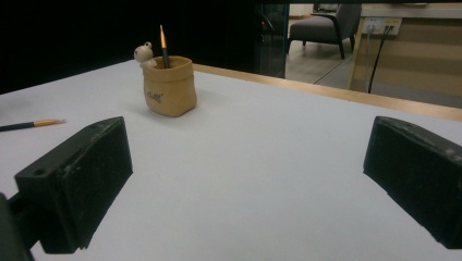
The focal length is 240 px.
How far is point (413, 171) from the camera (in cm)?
7.2
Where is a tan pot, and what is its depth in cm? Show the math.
Location: (170, 97)
Edges: (143, 88), (193, 84)
Size in pixels = √((193 − 143)² + (88 − 84)²) = 50 px
Real size ≈ 7.7 cm
Depth = focal length × real size / size in pixels = 240 × 7.7 / 50 = 37.0 cm
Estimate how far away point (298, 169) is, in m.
0.25
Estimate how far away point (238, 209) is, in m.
0.21
